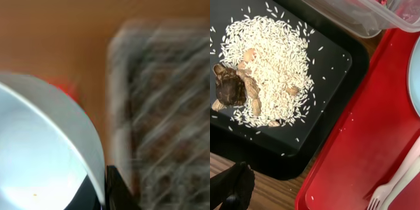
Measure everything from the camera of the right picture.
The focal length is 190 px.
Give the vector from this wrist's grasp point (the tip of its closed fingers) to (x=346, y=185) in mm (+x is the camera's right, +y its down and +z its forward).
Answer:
(35, 91, 193)

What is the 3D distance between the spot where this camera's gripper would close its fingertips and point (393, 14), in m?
0.11

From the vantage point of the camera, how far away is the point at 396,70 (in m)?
0.24

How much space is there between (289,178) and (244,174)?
0.501 ft

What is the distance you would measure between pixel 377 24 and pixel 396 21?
8.8 centimetres

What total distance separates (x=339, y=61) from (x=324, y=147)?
119mm

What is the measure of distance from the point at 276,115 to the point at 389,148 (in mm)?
171

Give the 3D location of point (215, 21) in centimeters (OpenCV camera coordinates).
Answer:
(-10.7, -9.2, 22.4)

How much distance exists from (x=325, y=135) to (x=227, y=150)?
11.5 cm

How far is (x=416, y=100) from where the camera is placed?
0.25 meters

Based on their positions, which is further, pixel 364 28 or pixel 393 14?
pixel 364 28

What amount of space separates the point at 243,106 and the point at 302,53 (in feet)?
0.32

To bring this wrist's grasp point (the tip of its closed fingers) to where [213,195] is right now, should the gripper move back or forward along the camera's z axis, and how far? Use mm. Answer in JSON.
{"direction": "back", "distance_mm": 20}

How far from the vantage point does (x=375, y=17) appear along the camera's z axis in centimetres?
21.3

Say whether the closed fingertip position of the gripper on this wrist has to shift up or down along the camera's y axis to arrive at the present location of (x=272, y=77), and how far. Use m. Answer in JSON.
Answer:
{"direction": "up", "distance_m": 0.066}

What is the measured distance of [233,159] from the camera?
22.9 cm

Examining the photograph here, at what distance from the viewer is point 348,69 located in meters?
0.24

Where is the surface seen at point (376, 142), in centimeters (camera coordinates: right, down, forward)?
(9.0, 5.6, 27.1)

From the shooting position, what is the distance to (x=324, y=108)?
25.4 cm

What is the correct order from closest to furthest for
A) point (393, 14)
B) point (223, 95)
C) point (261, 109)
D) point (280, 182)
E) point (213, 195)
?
point (213, 195) → point (393, 14) → point (223, 95) → point (261, 109) → point (280, 182)

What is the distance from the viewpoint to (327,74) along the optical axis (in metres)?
0.24

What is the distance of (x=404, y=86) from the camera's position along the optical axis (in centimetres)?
24.9

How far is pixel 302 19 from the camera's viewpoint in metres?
0.22

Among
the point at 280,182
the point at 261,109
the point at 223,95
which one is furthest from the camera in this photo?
the point at 280,182

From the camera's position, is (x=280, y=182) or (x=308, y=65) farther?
(x=280, y=182)

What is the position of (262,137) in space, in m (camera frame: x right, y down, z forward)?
(-0.067, 0.043, 0.262)

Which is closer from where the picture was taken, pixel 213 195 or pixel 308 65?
pixel 213 195
